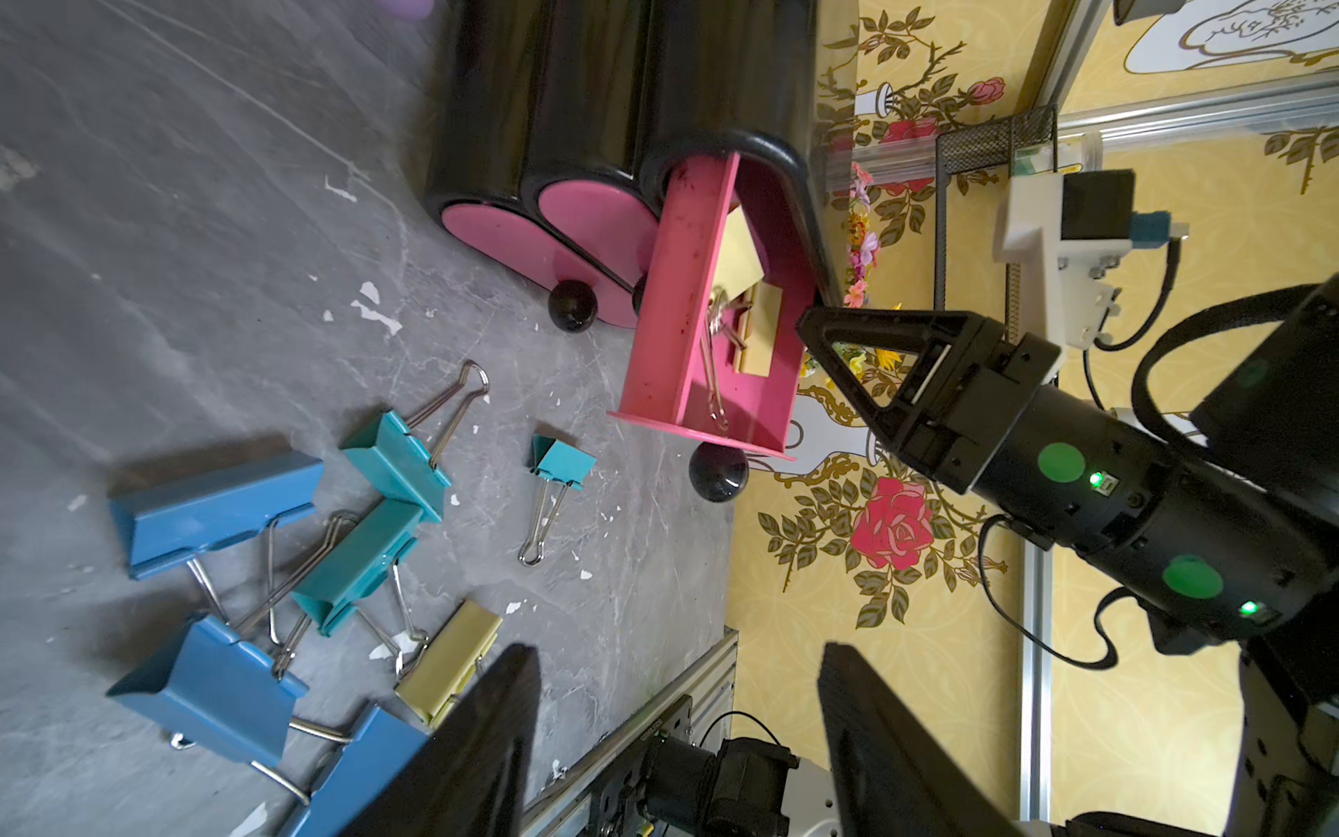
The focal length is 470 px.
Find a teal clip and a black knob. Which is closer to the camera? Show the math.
Teal clip: at (379, 545), depth: about 19.8 cm
Black knob: at (718, 466), depth: about 22.2 cm
Compare the depths: 19.8 < 22.2
Answer: teal clip
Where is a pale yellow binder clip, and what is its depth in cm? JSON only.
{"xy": [448, 664], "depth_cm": 23.9}
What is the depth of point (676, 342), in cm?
15.9
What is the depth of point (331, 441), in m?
0.198
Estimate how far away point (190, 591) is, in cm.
16.0
